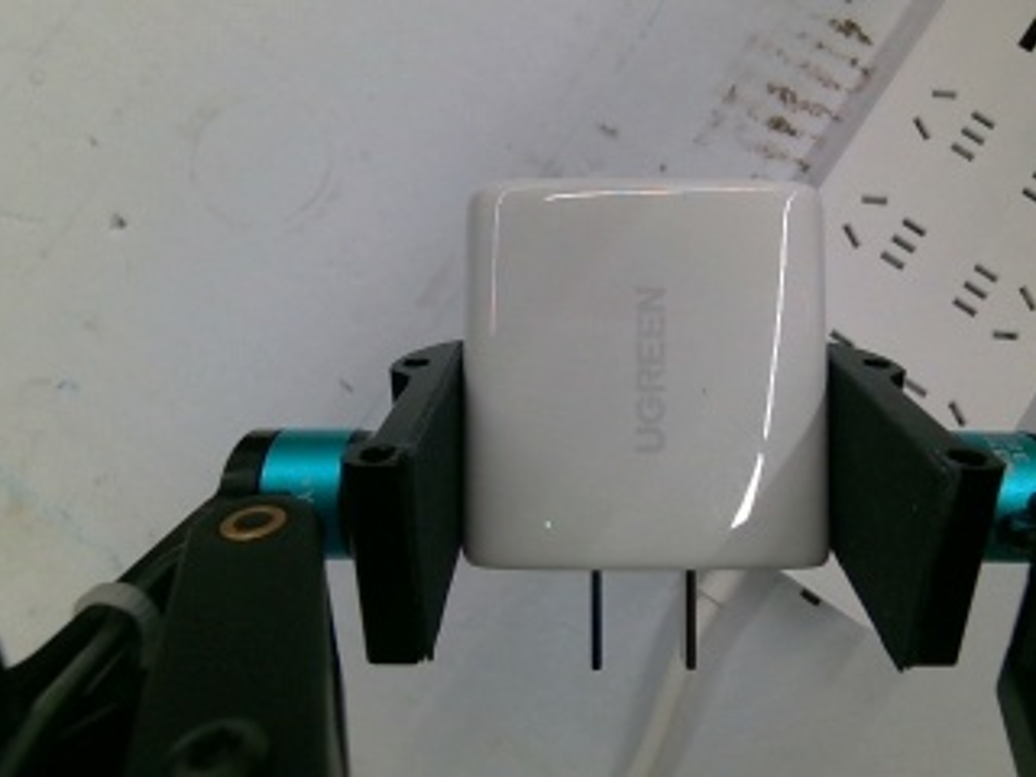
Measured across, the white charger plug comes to 4 cm.
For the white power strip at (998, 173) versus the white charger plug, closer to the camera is the white charger plug.
